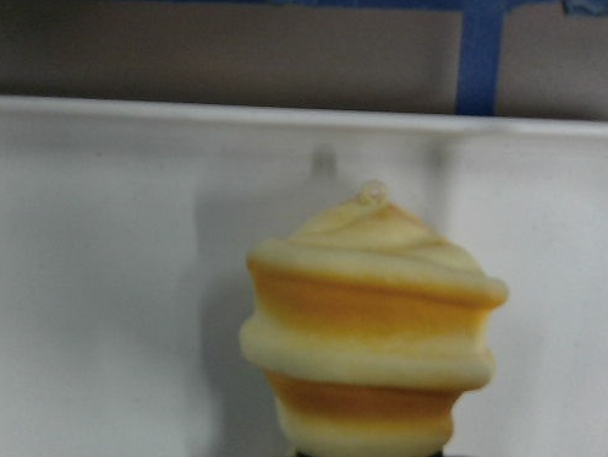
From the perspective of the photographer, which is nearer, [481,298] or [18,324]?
[481,298]

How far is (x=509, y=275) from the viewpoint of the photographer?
0.499ft

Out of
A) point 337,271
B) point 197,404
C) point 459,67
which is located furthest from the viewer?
point 197,404

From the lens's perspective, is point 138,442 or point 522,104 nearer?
point 522,104

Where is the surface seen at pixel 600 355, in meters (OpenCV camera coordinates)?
(0.084, 0.036, 0.159)

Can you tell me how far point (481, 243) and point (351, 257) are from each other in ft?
0.16

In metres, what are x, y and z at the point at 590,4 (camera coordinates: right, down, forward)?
(0.068, -0.054, 0.134)

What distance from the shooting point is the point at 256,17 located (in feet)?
0.44

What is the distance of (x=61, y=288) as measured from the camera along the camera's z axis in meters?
0.15

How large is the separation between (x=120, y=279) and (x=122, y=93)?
0.159 ft

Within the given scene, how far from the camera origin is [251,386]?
0.16 meters

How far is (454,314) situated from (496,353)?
47 mm

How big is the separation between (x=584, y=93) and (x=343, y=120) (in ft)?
0.20

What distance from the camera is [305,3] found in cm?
13.4

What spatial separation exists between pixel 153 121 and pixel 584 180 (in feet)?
0.36

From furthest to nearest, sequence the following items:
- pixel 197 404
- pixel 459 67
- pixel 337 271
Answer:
pixel 197 404
pixel 459 67
pixel 337 271

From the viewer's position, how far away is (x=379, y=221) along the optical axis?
0.427 ft

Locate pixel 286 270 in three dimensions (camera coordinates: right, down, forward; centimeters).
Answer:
(-0.4, 0.9, 12.0)

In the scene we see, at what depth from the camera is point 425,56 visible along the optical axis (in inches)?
5.42

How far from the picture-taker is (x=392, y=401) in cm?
11.9

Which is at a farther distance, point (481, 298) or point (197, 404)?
point (197, 404)

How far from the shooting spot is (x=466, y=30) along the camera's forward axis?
0.14 metres

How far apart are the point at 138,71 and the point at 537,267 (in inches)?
4.50
